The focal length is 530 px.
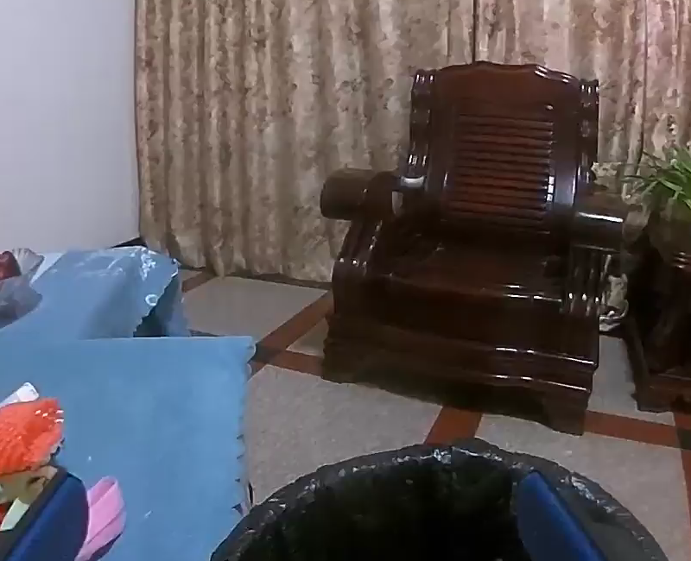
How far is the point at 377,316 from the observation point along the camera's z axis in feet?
4.977

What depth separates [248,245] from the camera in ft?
8.575

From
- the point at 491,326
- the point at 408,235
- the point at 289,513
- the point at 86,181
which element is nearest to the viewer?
the point at 289,513

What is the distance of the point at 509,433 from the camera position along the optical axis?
1.343m

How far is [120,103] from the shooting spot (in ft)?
8.349

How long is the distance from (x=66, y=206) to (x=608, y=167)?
2.354m

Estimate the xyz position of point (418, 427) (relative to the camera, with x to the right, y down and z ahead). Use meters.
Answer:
(0.200, 0.393, 1.384)

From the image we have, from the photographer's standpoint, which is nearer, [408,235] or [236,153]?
[408,235]

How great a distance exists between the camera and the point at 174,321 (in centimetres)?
131.9

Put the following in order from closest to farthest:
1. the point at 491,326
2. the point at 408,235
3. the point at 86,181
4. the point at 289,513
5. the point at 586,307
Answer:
1. the point at 289,513
2. the point at 586,307
3. the point at 491,326
4. the point at 408,235
5. the point at 86,181

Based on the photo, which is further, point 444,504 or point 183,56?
point 183,56

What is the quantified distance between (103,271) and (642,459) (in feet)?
4.662

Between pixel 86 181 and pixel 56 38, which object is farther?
pixel 86 181

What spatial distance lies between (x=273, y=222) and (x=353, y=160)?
1.674 ft

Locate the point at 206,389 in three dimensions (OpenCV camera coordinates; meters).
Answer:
(-0.167, 0.131, 0.613)

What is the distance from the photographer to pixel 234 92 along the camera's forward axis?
2.412 meters

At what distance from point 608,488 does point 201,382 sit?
101.8 centimetres

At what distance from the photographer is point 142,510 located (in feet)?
1.344

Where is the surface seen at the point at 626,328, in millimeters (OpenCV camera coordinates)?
(1071, 162, 1809)

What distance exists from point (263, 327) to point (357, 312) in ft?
1.995

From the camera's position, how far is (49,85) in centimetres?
208.1

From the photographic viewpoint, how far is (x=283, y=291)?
2438mm

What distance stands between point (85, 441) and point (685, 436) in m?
1.525
